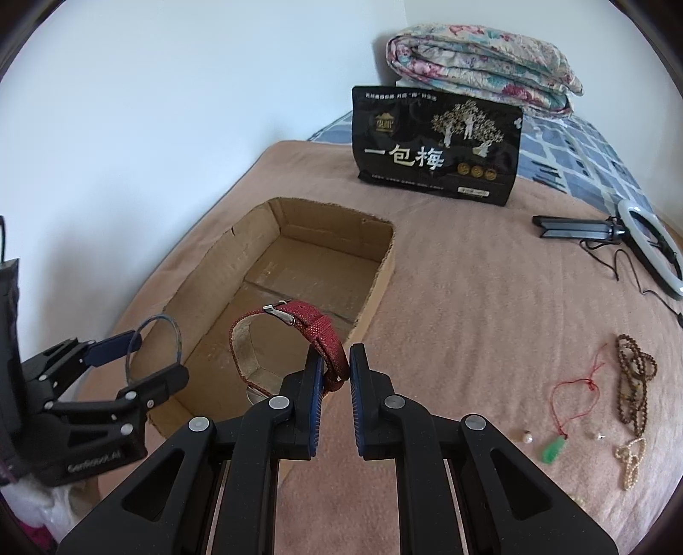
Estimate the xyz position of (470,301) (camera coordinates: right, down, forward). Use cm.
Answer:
(13.6, 1.7, 24.3)

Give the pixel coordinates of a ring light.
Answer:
(653,243)

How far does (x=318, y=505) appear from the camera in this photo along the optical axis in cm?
15.5

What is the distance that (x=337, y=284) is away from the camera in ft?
0.904

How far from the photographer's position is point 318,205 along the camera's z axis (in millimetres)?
272

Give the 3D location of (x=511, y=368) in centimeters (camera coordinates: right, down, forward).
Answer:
(16.0, 7.7, 19.3)

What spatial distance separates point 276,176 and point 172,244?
0.225 meters

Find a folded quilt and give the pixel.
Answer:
[483, 64]

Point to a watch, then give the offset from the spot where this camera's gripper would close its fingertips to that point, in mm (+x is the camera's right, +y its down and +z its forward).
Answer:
[315, 325], offset (-10, -19, -20)

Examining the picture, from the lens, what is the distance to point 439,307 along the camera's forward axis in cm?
24.5

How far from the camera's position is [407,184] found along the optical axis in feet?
1.167

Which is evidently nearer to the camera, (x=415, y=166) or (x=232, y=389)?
(x=232, y=389)

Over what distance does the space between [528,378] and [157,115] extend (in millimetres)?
578

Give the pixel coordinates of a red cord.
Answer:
(594, 396)

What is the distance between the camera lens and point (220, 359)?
242 millimetres

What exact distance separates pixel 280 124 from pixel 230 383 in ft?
1.754

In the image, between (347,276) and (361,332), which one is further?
(347,276)

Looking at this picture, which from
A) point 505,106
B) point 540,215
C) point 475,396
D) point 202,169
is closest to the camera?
point 475,396

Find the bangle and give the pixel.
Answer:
(136, 342)

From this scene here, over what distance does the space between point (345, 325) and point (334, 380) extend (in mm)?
136

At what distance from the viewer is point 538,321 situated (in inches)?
8.33

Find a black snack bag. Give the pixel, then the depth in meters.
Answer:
(436, 150), 0.303 meters

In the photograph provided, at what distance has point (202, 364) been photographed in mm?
241
